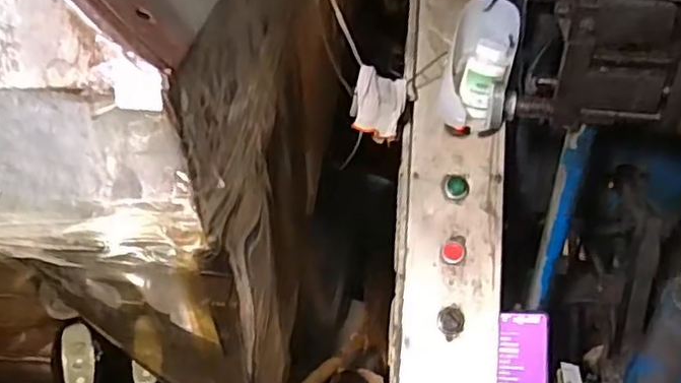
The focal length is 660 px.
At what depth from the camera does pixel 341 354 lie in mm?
1241

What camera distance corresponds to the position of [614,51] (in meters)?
0.652

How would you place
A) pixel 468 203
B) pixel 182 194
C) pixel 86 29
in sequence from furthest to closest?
pixel 468 203
pixel 182 194
pixel 86 29

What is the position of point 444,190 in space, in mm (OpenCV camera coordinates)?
(139, 2, 891)

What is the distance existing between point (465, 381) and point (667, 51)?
44.1 cm

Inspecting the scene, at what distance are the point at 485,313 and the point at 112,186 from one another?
1.708ft

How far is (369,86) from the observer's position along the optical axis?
0.902 meters

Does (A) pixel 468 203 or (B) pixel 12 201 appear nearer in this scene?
(B) pixel 12 201

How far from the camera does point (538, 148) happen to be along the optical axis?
100.8 cm

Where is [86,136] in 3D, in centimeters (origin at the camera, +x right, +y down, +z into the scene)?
(-18.1, -3.7, 47.5)

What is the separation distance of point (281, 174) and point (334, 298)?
0.708 meters

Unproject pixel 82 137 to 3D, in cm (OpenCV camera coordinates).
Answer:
(-18.4, -3.6, 47.5)

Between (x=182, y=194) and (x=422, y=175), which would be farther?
(x=422, y=175)

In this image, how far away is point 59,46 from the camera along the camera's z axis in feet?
1.469

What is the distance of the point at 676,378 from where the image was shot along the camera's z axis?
2.442 ft

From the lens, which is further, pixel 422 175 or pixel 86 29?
pixel 422 175

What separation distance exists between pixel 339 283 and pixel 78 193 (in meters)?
1.020

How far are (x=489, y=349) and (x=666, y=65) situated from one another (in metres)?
0.389

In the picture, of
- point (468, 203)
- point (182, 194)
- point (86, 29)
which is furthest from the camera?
point (468, 203)

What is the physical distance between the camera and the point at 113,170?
497 mm

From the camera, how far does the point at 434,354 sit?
2.743 ft

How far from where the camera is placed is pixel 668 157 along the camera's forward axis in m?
1.031

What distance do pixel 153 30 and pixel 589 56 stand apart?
1.377ft
